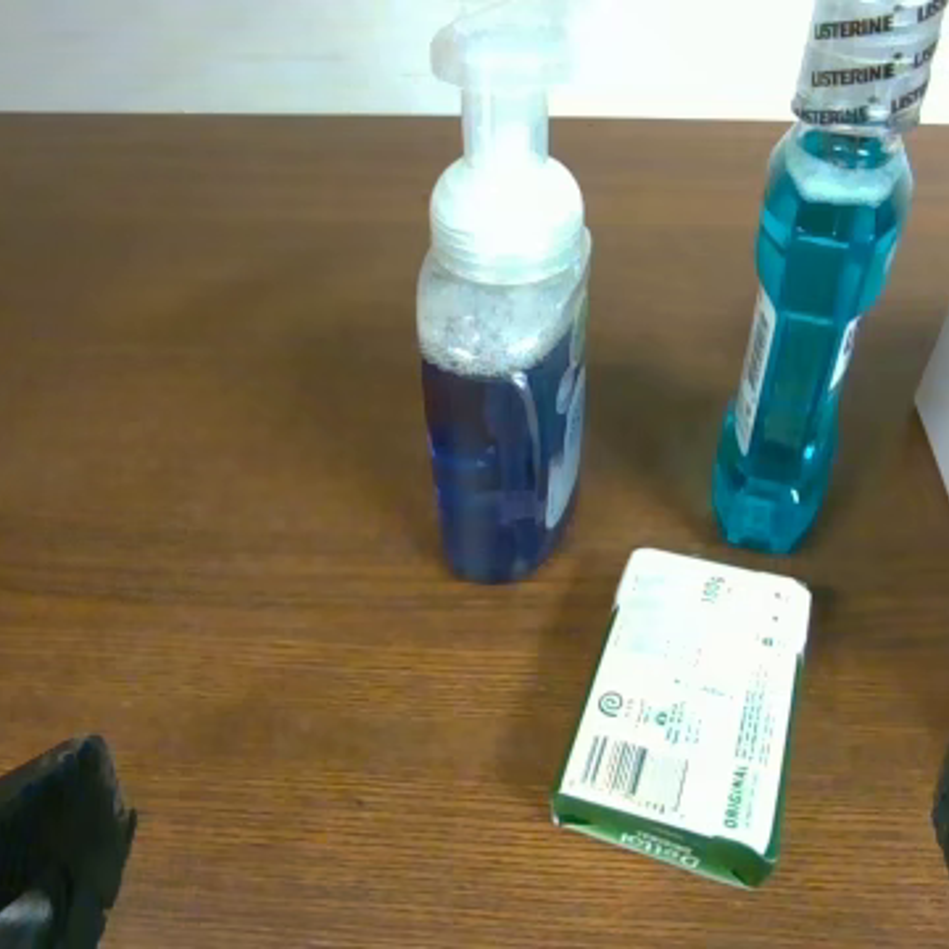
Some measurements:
### Is the blue mouthwash bottle located at (815, 315) inside a full-height crop that spans from the image's right edge to the gripper? Return JSON.
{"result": "yes"}

### A curtain drawn across the picture starting from the right side would cover which first, the foam pump bottle located at (504, 344) or the blue mouthwash bottle located at (815, 315)? Return JSON.
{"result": "the blue mouthwash bottle"}

### Suppose the green-white packet located at (689, 705) and a cup placed at the exact middle of the image trade positions. Which way does the green-white packet located at (689, 705) travel, left or right? Return JSON.
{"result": "left"}

### Is it false that the green-white packet located at (689, 705) sits left of the photo's centre? Return JSON.
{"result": "yes"}

